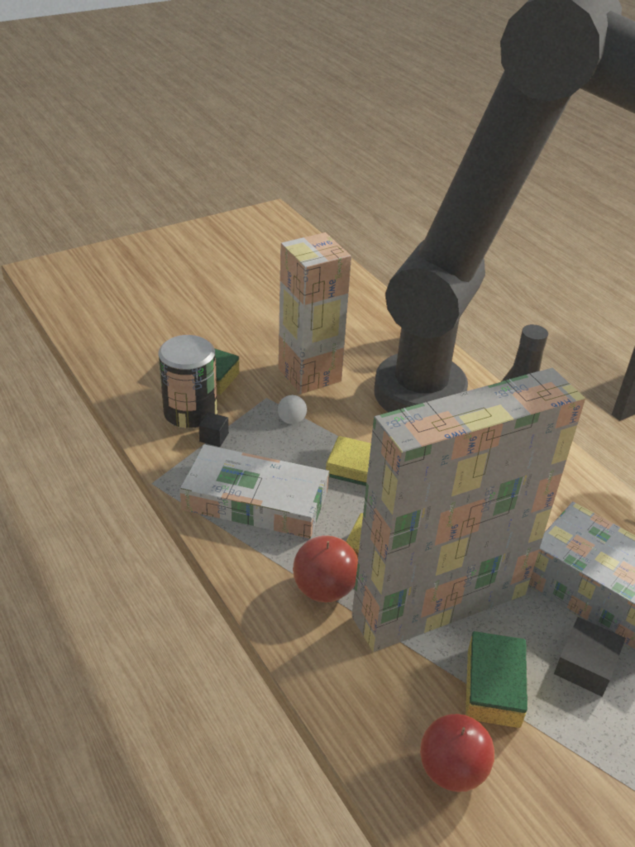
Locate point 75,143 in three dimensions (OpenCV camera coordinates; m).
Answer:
(-0.981, -1.136, 3.647)

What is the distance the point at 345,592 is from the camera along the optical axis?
0.987 metres

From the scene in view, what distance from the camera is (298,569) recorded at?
0.985 m

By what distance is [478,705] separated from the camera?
88.9 centimetres

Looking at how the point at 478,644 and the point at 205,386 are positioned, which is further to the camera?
the point at 205,386

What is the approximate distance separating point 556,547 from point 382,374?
390mm

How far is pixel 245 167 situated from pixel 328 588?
2851 millimetres

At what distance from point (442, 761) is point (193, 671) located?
41.74 inches

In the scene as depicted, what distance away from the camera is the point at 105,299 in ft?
4.796

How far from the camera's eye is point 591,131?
13.039 feet

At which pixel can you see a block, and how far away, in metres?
(213, 429), 1.185 metres

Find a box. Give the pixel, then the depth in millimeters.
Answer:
(459, 503), 861 millimeters

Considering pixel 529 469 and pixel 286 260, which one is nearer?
pixel 529 469

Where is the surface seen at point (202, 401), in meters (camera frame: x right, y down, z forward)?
(-0.154, -0.029, 1.200)

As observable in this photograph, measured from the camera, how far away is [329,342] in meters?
1.262

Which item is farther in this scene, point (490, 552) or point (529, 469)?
point (490, 552)

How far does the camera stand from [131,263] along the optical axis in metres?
1.549

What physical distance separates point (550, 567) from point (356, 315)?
0.597 m

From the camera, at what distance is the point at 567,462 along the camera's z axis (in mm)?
1211
